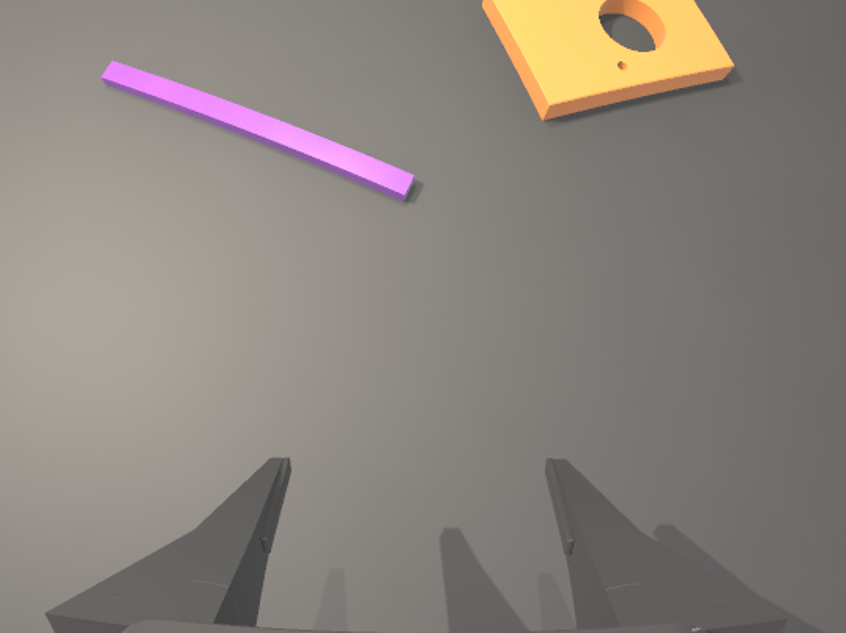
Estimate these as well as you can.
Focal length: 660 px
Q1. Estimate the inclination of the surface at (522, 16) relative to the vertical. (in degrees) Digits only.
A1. 90

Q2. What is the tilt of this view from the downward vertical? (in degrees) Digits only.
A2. 14

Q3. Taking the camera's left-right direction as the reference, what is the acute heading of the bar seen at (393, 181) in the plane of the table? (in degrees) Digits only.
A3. 24

